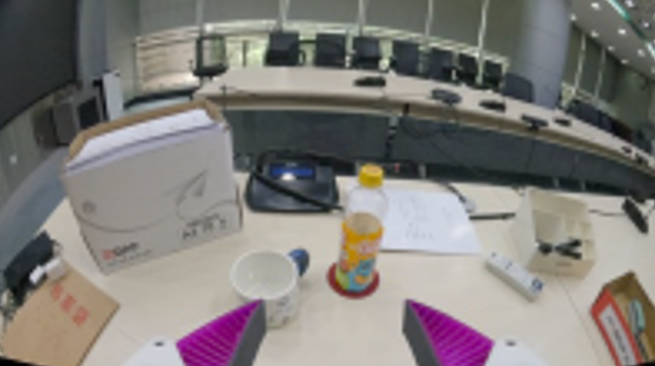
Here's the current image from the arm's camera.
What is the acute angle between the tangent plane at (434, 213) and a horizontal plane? approximately 2°
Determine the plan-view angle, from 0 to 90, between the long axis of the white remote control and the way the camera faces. approximately 38°
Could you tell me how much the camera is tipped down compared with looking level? approximately 31°
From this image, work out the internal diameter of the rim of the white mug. approximately 8.6 centimetres
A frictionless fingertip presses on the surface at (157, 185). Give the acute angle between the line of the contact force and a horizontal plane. approximately 0°
